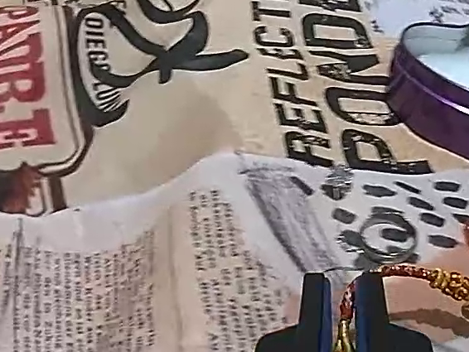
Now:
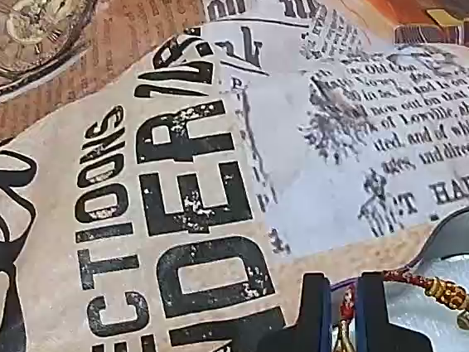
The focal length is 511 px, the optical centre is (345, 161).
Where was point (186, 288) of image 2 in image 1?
[318, 34]
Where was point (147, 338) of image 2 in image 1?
[294, 49]
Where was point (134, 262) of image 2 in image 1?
[288, 14]
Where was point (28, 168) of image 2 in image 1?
out of view
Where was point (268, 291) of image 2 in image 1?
[369, 46]
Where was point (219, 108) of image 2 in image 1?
out of view
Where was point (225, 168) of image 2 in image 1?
out of view
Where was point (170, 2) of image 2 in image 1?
out of view
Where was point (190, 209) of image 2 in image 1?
out of view
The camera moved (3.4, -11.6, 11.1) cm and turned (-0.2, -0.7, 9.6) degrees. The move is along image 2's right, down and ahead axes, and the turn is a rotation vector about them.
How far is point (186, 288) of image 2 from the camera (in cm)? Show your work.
Same point in image 1: (318, 34)
Lens distortion: too large to triangulate
Depth ≈ 17.4 cm
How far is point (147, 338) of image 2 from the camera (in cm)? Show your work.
Same point in image 1: (294, 49)
Lens distortion: too large to triangulate
Depth ≈ 15.8 cm
